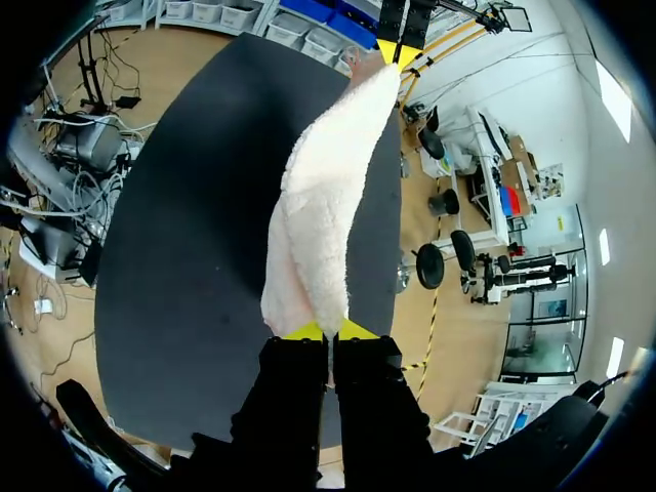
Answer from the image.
> I'd like the distance from the camera to the point at (492, 146). A rough figure will do.
~153 cm
> The point at (223, 214) or the point at (394, 131), which one's closer?
the point at (223, 214)
> does the point at (189, 276) exceed 80 cm in distance from the camera
no
